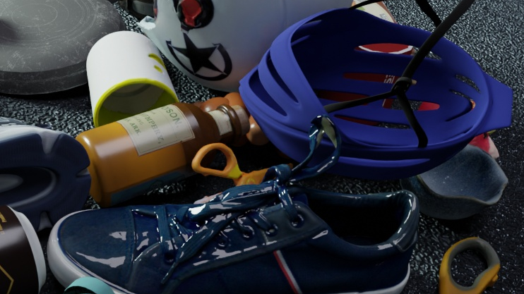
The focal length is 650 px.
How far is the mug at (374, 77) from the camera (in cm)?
76.6
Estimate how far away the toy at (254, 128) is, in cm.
67.0
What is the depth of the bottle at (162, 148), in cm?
58.1
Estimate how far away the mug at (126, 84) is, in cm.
64.8
